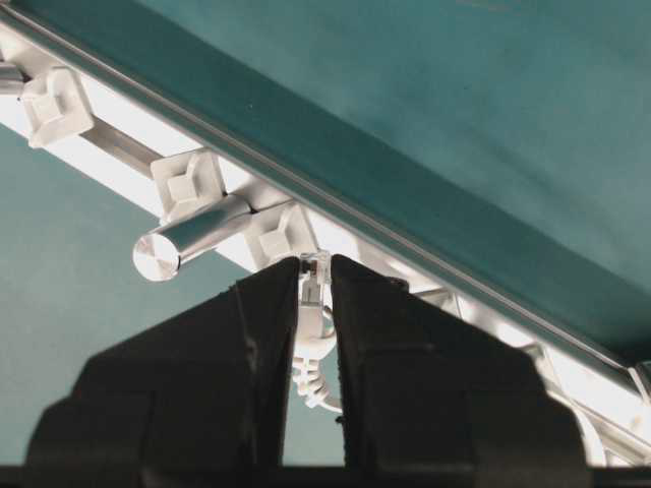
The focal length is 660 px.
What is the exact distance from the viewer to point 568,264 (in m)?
0.207

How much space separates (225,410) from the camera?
0.073 metres

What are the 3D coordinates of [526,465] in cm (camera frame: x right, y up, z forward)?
(2.1, -2.2, 6.8)

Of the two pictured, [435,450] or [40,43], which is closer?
[435,450]

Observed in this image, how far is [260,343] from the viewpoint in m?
0.092

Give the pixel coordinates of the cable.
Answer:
(311, 295)

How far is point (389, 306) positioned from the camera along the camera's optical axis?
0.354ft

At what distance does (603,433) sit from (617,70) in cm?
10.7

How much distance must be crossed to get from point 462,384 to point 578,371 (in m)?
0.125

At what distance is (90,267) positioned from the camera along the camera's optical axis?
0.253 meters

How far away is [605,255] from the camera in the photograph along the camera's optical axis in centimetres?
20.4

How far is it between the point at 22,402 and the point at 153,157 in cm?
14.0

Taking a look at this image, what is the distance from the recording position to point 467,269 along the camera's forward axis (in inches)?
8.40

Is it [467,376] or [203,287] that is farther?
[203,287]

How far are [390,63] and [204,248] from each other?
88mm

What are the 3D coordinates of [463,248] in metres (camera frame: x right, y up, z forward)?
(0.046, 0.002, 0.215)

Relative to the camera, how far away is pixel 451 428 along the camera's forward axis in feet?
0.237

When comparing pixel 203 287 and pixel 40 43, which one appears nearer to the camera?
pixel 40 43
